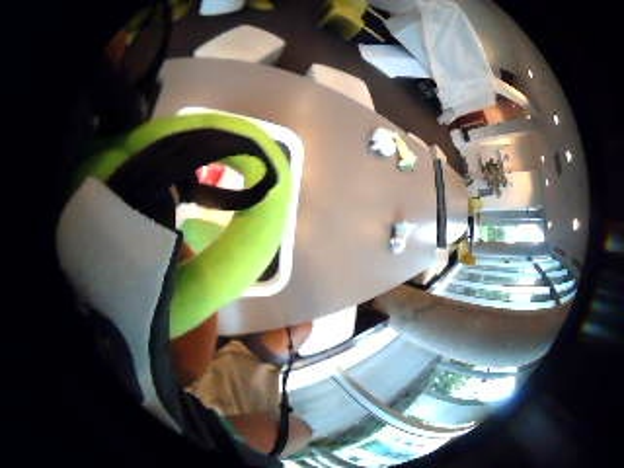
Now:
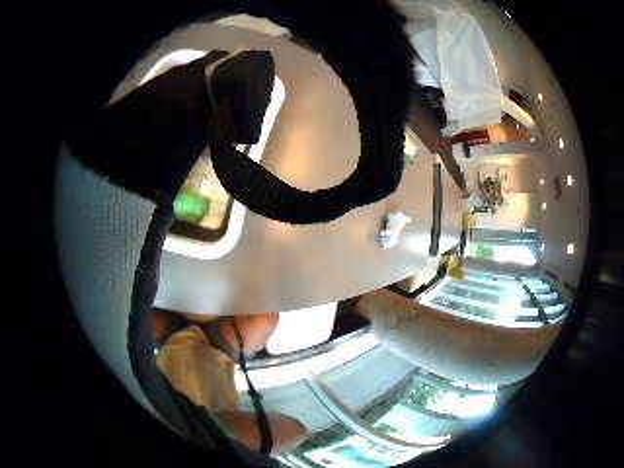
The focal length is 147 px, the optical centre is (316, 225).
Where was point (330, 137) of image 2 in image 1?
[343, 172]
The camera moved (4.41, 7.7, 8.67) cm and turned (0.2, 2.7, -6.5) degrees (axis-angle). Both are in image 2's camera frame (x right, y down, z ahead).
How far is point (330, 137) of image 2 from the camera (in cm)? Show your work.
In image 1: (343, 172)
Lens distortion: too large to triangulate
Depth ≈ 34.3 cm
